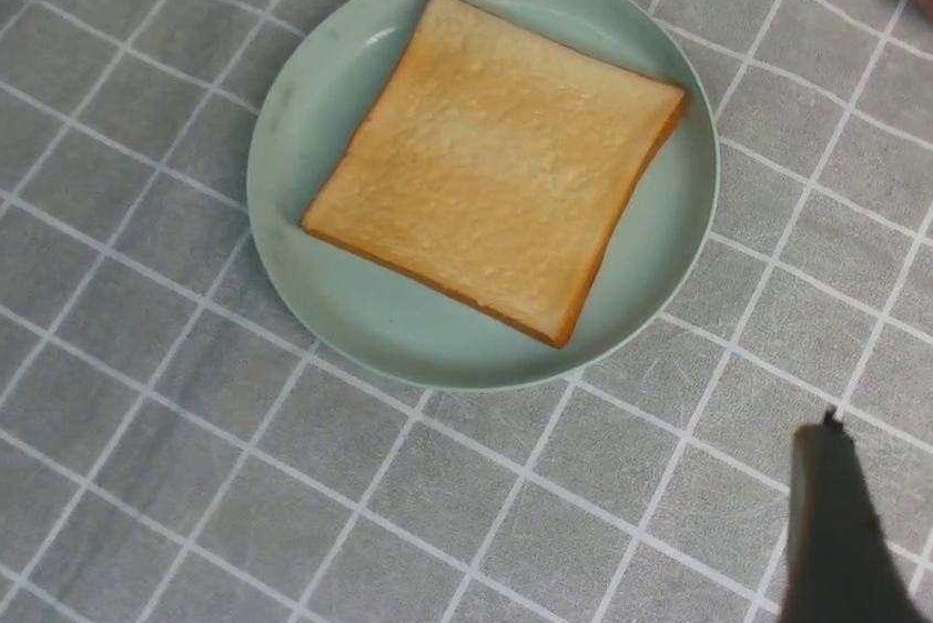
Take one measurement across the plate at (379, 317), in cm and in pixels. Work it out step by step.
Actual size ≈ 18.8 cm
Opposite edges: (247, 173), (718, 173)
Size in pixels = 718 - 247 = 471 px
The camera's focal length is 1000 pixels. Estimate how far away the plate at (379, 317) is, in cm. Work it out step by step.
Distance from the camera = focal length · actual size / size in pixels = 1000 · 18.8 / 471 = 39.9 cm
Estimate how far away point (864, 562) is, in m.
0.088
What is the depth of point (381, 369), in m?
0.382
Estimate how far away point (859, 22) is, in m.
0.441
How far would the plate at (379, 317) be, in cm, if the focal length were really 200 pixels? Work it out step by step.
Distance from the camera = focal length · actual size / size in pixels = 200 · 18.8 / 471 = 8.0 cm
